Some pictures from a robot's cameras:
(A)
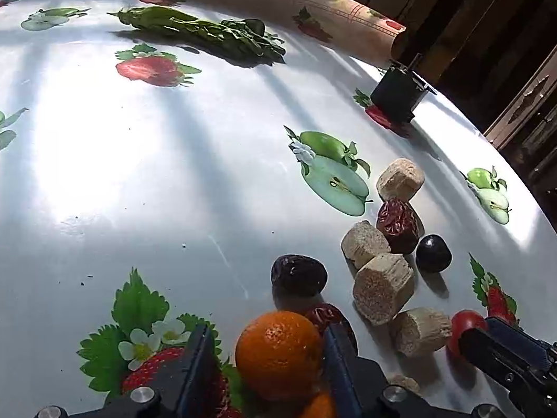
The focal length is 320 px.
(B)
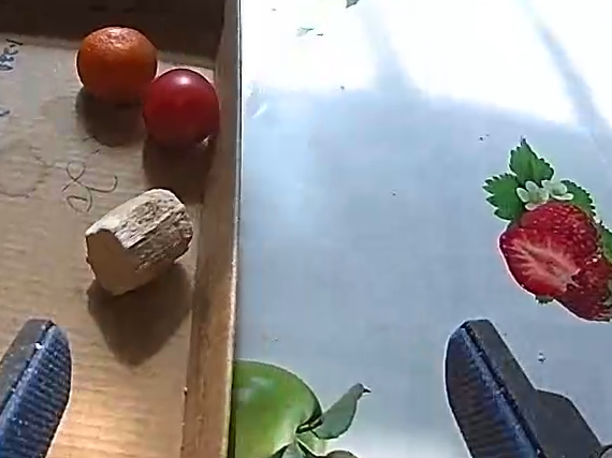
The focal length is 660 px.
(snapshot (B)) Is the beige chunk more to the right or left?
left
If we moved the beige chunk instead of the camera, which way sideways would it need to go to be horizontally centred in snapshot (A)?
left
